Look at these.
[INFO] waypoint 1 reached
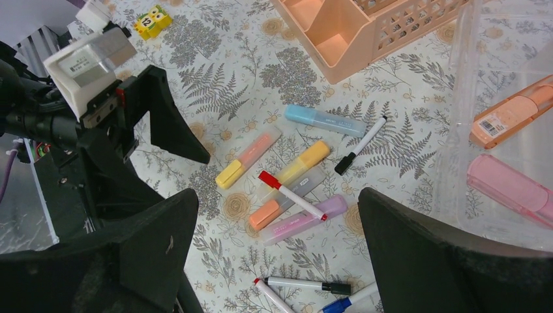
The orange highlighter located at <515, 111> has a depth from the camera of 21 cm.
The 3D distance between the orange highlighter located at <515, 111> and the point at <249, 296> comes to 33 cm.
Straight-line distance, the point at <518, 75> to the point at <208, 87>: 46 cm.
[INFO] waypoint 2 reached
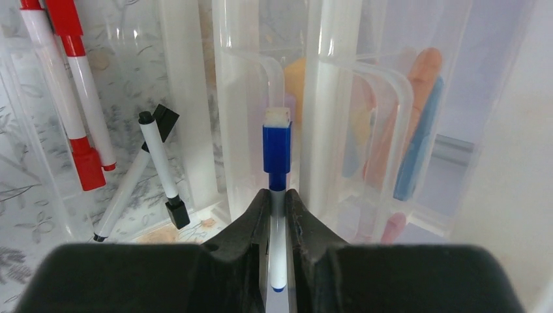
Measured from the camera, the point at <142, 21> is 18 cm away.
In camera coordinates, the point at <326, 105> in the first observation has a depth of 43 cm.
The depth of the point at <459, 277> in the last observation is 3 cm.
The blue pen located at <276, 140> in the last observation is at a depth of 12 cm.
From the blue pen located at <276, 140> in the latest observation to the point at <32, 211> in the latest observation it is 17 cm.
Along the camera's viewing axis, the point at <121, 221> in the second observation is 22 cm out.
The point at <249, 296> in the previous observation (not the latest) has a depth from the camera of 35 cm.
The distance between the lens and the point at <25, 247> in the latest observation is 18 cm.
